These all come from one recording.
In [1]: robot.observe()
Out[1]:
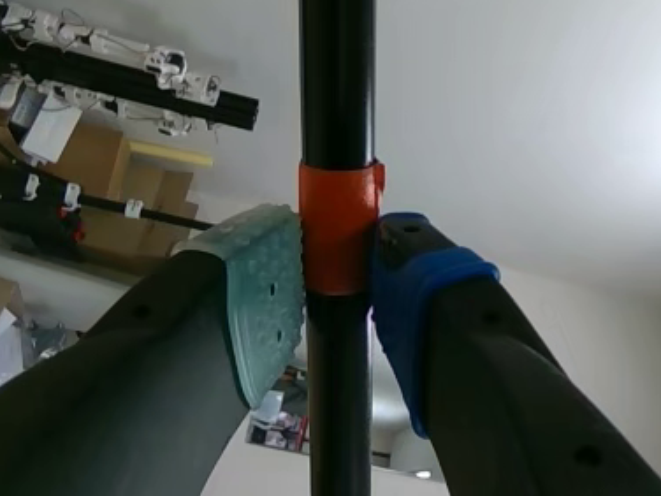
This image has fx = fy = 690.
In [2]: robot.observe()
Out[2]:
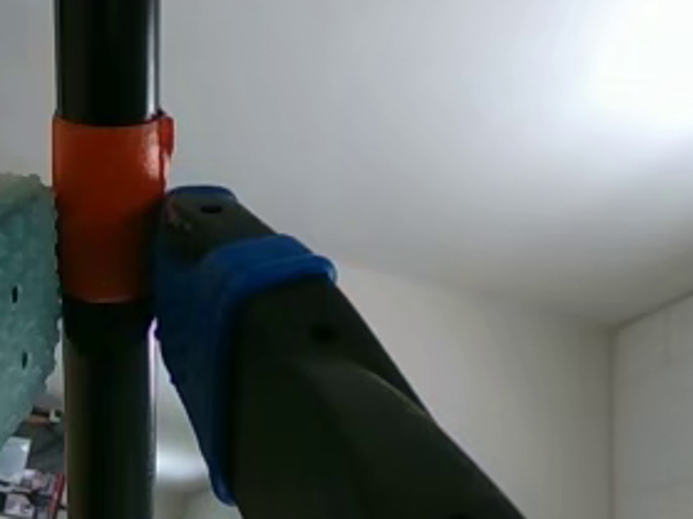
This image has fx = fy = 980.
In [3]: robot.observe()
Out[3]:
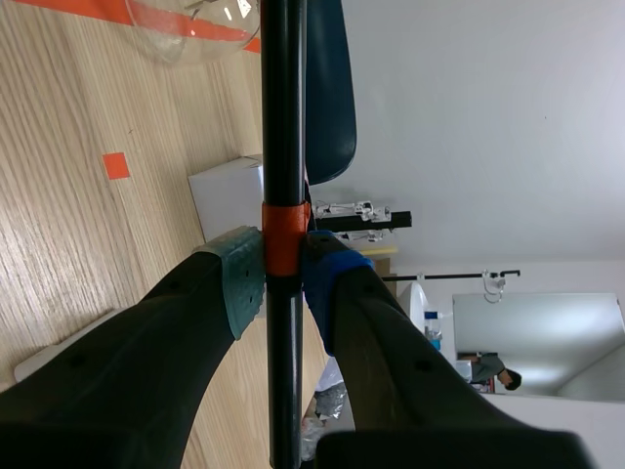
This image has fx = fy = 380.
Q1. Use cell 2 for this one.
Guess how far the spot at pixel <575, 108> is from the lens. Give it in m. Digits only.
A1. 1.94

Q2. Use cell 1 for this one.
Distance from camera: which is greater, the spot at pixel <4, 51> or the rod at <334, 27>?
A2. spot at pixel <4, 51>

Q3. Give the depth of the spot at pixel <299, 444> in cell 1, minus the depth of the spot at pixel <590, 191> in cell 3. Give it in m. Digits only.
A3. 0.62

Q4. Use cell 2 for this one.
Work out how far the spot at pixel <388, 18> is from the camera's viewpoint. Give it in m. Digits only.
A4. 1.72

